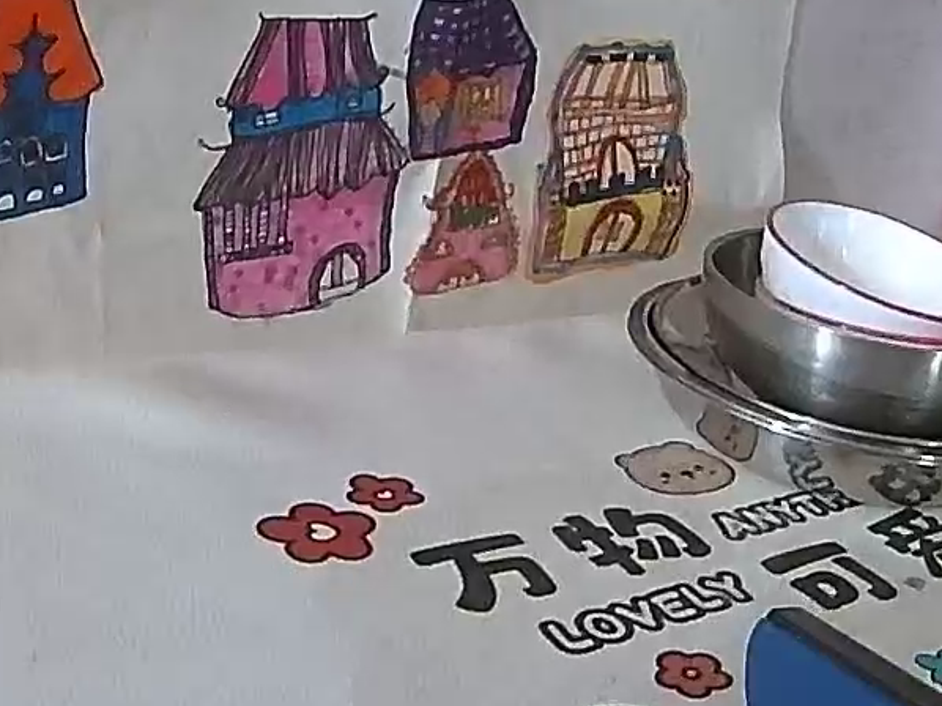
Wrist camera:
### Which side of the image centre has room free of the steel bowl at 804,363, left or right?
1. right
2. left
2. left

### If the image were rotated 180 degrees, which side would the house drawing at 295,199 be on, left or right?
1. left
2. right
2. right

